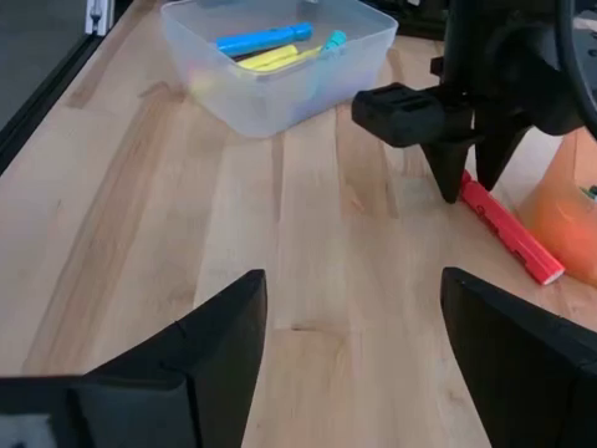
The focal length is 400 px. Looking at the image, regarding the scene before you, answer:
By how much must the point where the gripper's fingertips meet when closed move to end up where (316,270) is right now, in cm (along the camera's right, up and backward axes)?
(-0.6, -1.1, -14.9)

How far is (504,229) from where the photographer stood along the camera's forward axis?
0.931ft

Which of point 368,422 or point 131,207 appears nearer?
point 368,422

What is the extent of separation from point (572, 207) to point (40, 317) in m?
0.313

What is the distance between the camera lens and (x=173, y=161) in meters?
0.308

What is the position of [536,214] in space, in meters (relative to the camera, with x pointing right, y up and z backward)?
(0.188, 0.007, -0.307)

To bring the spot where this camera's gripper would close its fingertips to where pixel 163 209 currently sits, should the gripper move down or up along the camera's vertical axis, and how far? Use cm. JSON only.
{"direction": "up", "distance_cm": 2.8}

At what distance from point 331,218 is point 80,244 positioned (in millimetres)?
159

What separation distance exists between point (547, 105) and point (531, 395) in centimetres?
19.6

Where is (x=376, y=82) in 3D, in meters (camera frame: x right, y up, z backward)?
(0.083, 0.151, -0.428)

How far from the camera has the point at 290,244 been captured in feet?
0.881

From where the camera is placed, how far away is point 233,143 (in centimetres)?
33.0

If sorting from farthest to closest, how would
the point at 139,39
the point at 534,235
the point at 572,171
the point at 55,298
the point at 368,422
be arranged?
the point at 139,39
the point at 534,235
the point at 572,171
the point at 55,298
the point at 368,422

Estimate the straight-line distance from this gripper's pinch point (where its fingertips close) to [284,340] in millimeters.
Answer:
126

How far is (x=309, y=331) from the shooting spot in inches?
8.97

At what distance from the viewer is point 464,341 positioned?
0.300 ft

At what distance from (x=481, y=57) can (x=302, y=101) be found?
0.148 meters

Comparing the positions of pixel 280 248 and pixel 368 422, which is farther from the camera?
pixel 280 248

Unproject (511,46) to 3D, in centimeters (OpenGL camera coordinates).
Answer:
(12.3, 10.2, -22.4)

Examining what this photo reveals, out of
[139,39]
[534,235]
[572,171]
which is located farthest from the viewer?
[139,39]

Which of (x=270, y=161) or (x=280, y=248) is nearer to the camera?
(x=280, y=248)

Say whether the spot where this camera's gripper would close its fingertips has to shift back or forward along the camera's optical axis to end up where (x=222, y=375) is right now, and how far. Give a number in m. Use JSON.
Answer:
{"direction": "back", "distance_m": 0.037}

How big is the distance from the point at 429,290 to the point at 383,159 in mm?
129

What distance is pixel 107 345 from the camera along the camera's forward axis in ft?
0.694

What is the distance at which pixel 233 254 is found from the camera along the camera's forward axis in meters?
0.258

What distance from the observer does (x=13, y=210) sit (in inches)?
10.30

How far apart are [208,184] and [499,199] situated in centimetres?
23.2
